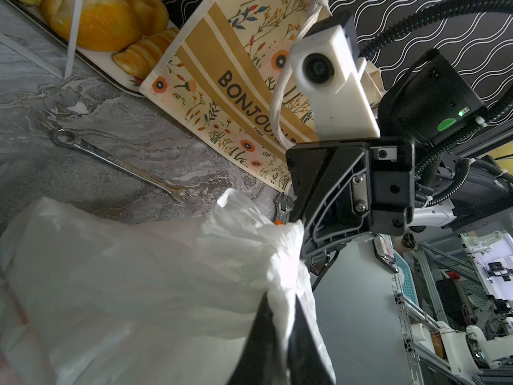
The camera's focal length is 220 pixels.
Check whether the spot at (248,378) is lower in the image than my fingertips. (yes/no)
yes

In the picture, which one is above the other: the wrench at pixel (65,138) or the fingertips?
the wrench at pixel (65,138)

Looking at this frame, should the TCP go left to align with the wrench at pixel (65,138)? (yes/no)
yes

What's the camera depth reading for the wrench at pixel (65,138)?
about 27.8 cm

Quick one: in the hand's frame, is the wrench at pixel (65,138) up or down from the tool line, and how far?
up: 0.9 cm

